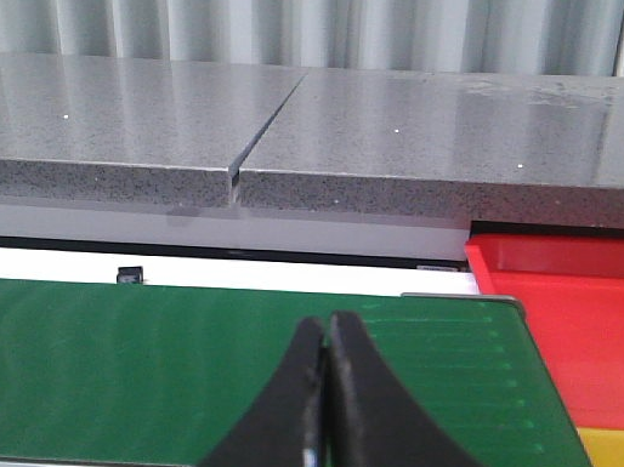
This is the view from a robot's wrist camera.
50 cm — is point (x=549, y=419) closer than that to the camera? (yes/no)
Yes.
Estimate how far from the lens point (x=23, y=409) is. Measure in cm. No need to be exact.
Approx. 29 cm.
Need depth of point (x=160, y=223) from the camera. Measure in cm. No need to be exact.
Approx. 58 cm.
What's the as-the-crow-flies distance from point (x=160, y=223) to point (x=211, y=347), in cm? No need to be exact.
Approx. 27 cm.
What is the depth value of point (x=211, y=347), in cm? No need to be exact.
Approx. 34 cm.
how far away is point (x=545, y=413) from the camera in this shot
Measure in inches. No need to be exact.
Approx. 12 in.
